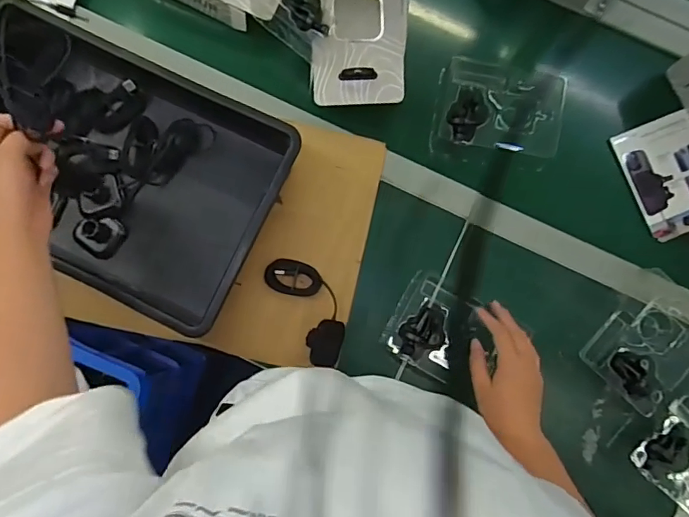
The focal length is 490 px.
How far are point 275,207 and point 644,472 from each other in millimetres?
575

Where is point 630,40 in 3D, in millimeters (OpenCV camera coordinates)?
(415, -318, 737)

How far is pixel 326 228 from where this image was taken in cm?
67.7

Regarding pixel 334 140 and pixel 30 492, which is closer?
pixel 30 492

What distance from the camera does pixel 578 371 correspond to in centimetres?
65.9

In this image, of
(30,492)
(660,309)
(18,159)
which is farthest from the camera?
(660,309)

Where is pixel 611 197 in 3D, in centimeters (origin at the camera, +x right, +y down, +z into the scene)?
(38.2, -8.7, 72.0)

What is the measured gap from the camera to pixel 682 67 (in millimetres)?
686

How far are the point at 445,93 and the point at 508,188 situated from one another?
0.527 feet

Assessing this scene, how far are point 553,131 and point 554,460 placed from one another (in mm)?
408

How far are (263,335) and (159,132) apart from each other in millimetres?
312

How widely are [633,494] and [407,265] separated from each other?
0.407 metres

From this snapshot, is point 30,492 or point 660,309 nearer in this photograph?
point 30,492

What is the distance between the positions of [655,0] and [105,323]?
93.1cm

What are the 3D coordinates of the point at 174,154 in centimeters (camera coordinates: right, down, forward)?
(-23.0, -14.0, 66.2)

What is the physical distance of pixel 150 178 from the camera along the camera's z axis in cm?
66.3

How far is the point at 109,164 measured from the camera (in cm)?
65.7

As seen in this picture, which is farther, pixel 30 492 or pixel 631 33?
pixel 631 33

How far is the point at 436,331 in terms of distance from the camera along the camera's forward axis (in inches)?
24.46

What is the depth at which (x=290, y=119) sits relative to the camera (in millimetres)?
686

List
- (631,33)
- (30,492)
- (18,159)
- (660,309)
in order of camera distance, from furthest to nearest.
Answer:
1. (631,33)
2. (660,309)
3. (18,159)
4. (30,492)

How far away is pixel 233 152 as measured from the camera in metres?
0.665

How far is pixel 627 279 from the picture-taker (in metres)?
0.662
